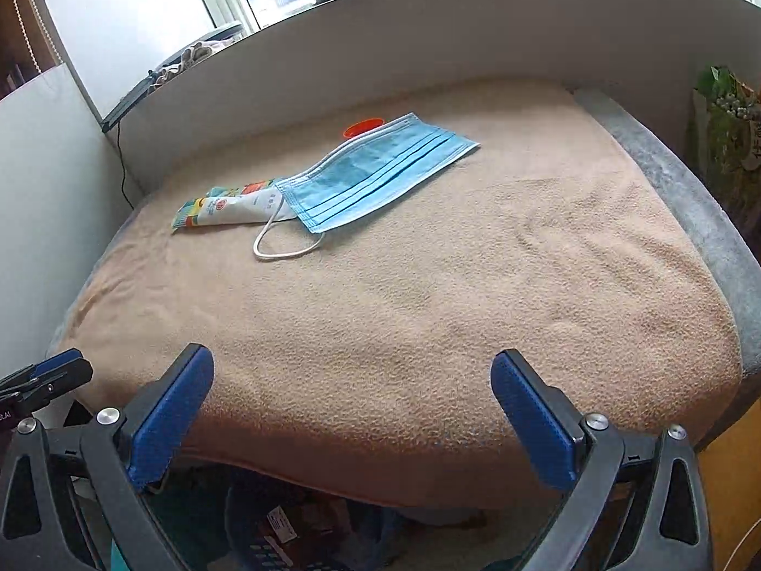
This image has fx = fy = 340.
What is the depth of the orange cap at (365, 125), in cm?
37.2
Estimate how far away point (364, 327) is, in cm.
18.1
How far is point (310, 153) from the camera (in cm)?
38.9
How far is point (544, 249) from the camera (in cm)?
17.4
